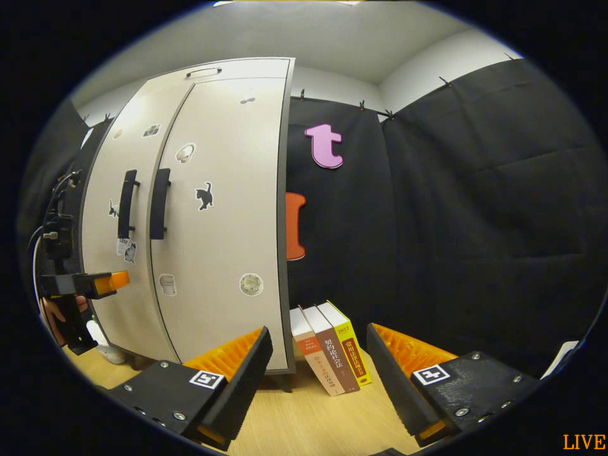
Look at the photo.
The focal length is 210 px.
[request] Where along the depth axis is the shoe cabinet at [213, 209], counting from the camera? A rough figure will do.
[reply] It's about 0.34 metres away.
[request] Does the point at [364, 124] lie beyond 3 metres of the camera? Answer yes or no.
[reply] No.
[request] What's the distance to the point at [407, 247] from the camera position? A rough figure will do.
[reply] Roughly 0.99 metres from the viewpoint.
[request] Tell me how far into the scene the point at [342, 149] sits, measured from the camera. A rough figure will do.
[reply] Roughly 1.09 metres.
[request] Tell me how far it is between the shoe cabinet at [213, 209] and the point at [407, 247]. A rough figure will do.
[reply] Just about 0.99 metres.
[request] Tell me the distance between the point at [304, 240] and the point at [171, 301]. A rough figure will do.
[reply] Somewhere around 0.73 metres.
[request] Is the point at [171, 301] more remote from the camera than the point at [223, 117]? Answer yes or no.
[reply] No.
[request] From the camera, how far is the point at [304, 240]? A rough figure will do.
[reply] Approximately 0.97 metres.
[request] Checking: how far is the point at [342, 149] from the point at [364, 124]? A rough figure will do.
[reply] It's about 0.31 metres.
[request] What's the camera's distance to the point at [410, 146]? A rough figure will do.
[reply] I'd say 0.98 metres.
